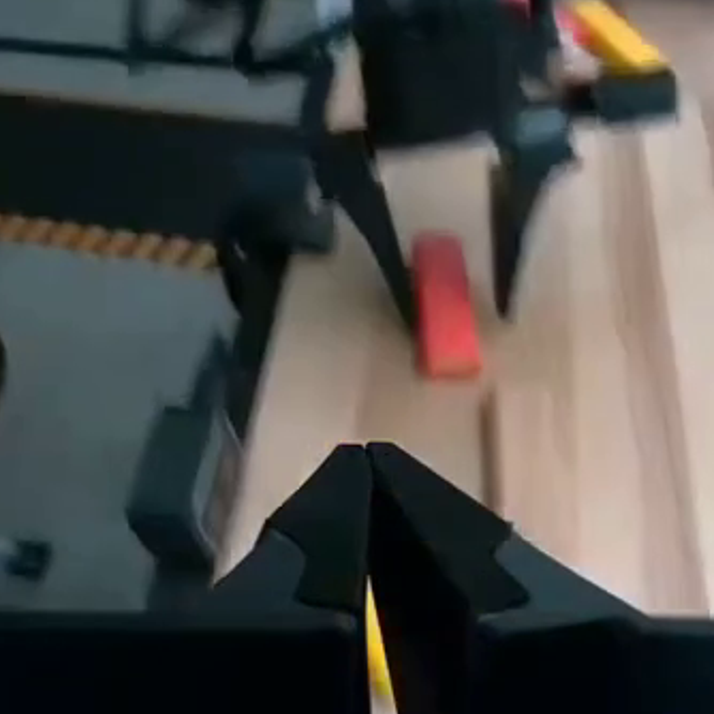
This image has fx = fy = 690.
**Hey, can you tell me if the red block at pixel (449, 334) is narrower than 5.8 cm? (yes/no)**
Yes

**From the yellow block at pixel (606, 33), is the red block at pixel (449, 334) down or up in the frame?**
Down

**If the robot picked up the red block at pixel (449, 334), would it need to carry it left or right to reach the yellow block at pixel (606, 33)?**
Right

